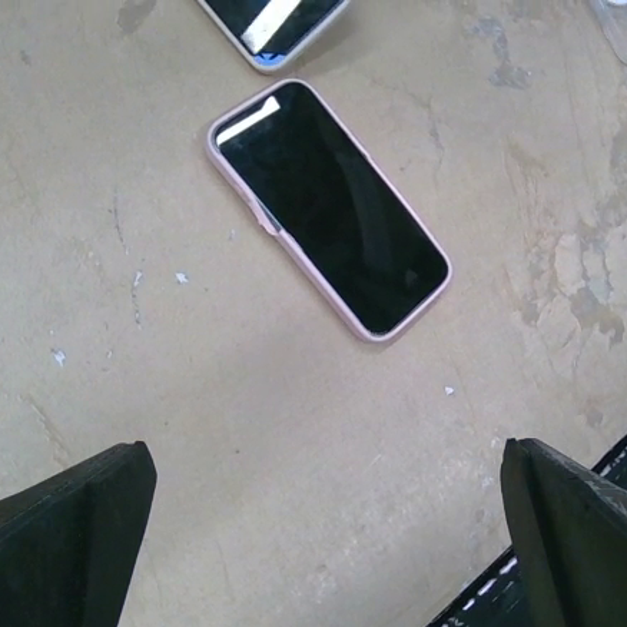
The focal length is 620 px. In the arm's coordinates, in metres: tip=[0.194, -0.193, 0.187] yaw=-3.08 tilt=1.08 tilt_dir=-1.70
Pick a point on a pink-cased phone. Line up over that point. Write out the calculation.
Pink-cased phone: at (224, 165)
Where the gripper would land: (225, 470)
Offset right in the picture ≈ -0.011 m
Offset up in the picture ≈ 0.160 m
Picture right, in the arm's axes = (cos(yaw), sin(yaw)) = (cos(-3.08), sin(-3.08)) = (-0.998, -0.062)
Picture up, in the arm's axes = (-sin(yaw), cos(yaw)) = (0.062, -0.998)
Move = offset right × picture right + offset up × picture up = -0.011 × (-0.998, -0.062) + 0.160 × (0.062, -0.998) = (0.021, -0.159) m
Target = tip + move = (0.194, -0.193) + (0.021, -0.159) = (0.215, -0.352) m
Length of the move = √(0.021² + (-0.159)²) = 0.160 m
Already lined up (within 0.02 m)? 0.160 ≥ 0.02, so no
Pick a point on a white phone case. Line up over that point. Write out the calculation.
White phone case: at (265, 70)
Where the gripper would land: (225, 470)
Offset right in the picture ≈ 0.010 m
Offset up in the picture ≈ 0.228 m
Picture right, in the arm's axes = (cos(yaw), sin(yaw)) = (cos(-3.08), sin(-3.08)) = (-0.998, -0.062)
Picture up, in the arm's axes = (-sin(yaw), cos(yaw)) = (0.062, -0.998)
Move = offset right × picture right + offset up × picture up = 0.010 × (-0.998, -0.062) + 0.228 × (0.062, -0.998) = (0.004, -0.228) m
Target = tip + move = (0.194, -0.193) + (0.004, -0.228) = (0.198, -0.421) m
Length of the move = √(0.004² + (-0.228)²) = 0.228 m
Already lined up (within 0.02 m)? 0.228 ≥ 0.02, so no
